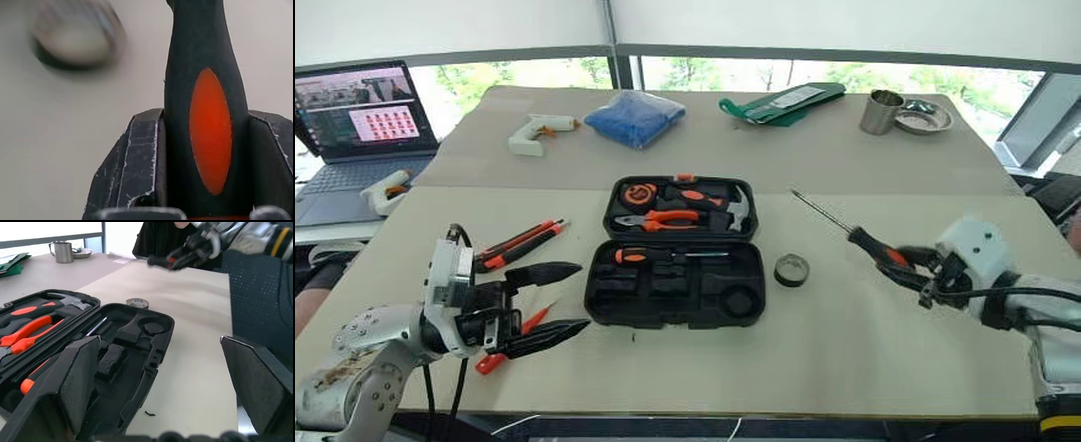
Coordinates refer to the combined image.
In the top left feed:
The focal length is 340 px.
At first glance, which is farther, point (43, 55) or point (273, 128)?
point (43, 55)

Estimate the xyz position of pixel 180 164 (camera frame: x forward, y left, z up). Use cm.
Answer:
(8.4, -0.9, -1.3)

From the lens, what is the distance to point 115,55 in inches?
8.13

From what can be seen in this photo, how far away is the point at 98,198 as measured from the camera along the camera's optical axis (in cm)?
6.4

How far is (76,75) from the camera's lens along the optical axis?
0.194 metres

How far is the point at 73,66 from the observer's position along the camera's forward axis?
0.196 m

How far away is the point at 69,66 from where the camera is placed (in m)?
0.196

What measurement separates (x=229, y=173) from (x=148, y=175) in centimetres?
2.5

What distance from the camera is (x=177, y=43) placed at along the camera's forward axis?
95 mm

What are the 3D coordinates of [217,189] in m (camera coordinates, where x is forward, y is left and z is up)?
(0.080, -0.017, -0.019)

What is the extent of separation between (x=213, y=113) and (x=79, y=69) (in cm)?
12.5

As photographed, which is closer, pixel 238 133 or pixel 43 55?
pixel 238 133

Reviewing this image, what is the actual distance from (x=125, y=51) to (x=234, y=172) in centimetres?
14.1

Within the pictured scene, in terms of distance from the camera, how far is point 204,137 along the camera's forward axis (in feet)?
0.275

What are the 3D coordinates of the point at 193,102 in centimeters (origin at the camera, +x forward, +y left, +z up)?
(8.8, -1.2, 0.2)

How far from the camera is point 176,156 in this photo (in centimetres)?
8.5

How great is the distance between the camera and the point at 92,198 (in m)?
0.065

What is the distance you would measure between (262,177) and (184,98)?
28 millimetres

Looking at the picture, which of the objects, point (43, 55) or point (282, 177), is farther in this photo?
point (43, 55)

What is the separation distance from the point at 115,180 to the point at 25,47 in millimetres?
150
